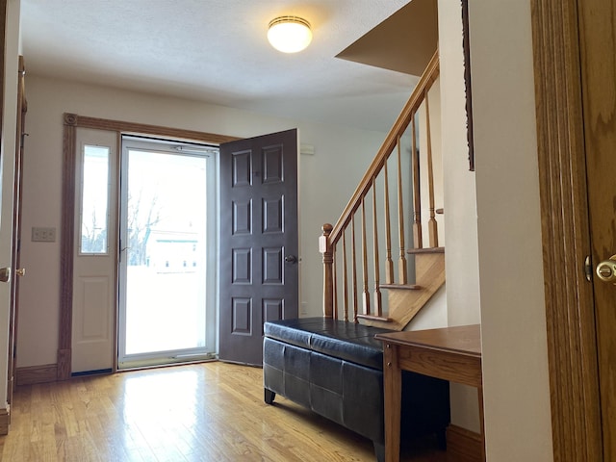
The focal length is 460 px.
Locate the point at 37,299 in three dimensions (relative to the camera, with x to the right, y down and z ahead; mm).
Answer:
(-2022, 514, 3451)

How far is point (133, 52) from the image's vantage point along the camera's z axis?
10.5 ft

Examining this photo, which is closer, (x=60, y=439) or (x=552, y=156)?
(x=552, y=156)

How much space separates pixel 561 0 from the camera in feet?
2.96

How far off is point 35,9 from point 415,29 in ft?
7.83

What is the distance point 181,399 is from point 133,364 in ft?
3.95

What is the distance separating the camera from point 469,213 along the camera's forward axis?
78.7 inches

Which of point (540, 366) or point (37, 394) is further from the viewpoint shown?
point (37, 394)

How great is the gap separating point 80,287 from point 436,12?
3287 millimetres

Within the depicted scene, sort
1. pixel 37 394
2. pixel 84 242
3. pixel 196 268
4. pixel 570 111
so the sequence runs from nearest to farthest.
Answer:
pixel 570 111, pixel 37 394, pixel 84 242, pixel 196 268

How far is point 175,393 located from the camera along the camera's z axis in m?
3.15

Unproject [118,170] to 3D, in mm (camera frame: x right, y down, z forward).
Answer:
(-1567, -499, 3832)

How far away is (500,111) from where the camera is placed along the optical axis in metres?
1.03

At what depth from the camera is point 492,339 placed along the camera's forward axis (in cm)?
102

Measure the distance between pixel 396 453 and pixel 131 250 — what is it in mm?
3092

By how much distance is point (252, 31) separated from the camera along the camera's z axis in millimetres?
2943

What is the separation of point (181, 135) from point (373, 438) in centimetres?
309

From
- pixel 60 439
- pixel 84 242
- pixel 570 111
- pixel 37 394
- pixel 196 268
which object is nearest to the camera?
pixel 570 111

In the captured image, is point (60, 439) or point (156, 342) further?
point (156, 342)

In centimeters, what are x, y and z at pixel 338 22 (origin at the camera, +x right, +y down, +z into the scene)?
(19, -129, 286)

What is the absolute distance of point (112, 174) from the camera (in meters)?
3.81

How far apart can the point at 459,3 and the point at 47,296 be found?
11.0 ft

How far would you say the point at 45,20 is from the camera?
9.11ft
